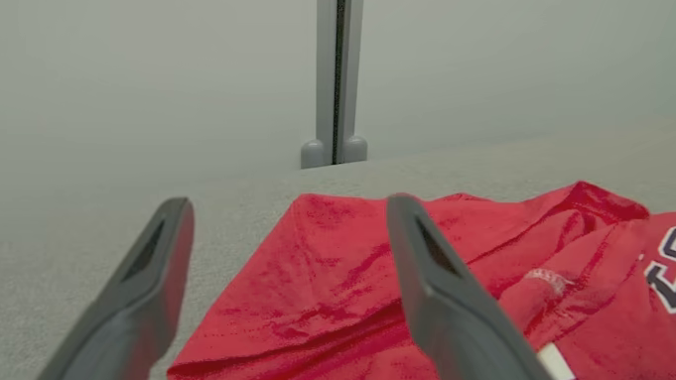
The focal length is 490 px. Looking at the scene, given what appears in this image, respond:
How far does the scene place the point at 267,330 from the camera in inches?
9.42

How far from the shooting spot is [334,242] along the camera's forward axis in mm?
246

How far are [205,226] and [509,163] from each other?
289 mm

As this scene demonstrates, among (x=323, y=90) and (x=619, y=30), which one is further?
(x=619, y=30)

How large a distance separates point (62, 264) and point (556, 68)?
834 millimetres

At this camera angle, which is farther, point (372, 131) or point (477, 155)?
point (372, 131)

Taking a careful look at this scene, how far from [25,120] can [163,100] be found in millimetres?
192

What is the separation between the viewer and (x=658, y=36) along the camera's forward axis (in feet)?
2.952

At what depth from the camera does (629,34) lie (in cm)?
87.8

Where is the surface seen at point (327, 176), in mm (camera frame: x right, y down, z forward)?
(-10, -13, 456)

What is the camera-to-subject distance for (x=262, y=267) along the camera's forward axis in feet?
0.810

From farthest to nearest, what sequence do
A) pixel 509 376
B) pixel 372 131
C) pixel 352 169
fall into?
pixel 372 131 > pixel 352 169 > pixel 509 376

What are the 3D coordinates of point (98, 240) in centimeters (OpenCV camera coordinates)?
(-18.1, 3.9, 35.6)

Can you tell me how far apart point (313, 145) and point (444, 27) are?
0.278m

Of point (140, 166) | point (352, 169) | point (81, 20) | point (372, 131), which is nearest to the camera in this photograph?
point (352, 169)

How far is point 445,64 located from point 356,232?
620 millimetres

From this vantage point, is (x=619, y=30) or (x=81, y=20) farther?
(x=619, y=30)

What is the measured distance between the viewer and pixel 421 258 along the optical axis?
0.089m

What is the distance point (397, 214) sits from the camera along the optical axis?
10.2cm

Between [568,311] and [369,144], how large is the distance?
24.70 inches

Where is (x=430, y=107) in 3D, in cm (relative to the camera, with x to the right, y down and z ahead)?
(15.6, -14.0, 83.8)

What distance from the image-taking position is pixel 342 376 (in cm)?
23.5

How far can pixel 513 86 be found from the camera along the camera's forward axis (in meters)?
0.863
